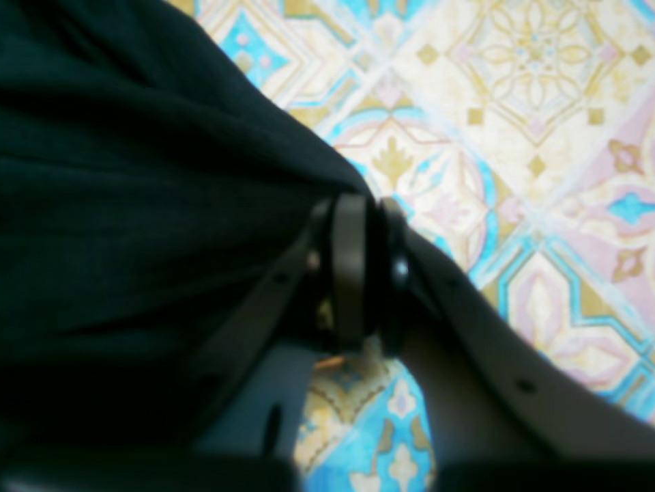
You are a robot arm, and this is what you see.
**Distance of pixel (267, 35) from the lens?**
Depth: 160 mm.

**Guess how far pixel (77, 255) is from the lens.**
Depth: 146 mm.

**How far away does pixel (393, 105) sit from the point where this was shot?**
157 mm.

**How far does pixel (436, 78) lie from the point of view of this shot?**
Around 156 mm.

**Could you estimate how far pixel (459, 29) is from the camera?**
It's about 155 mm away.

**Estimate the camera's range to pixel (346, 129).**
Looks like 158 mm.

